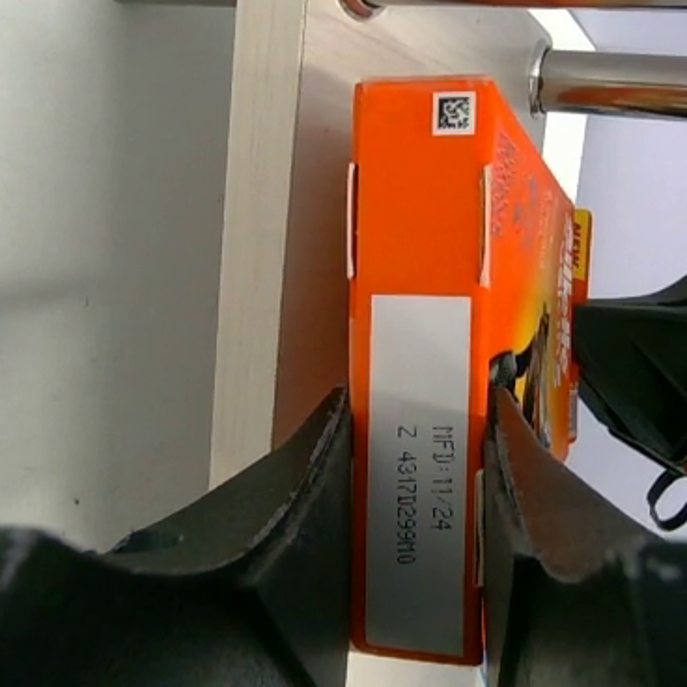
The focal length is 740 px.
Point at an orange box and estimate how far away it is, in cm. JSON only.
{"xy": [465, 277], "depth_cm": 12.2}
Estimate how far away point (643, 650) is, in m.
0.033
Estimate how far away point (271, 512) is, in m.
0.083
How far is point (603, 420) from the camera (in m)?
0.335
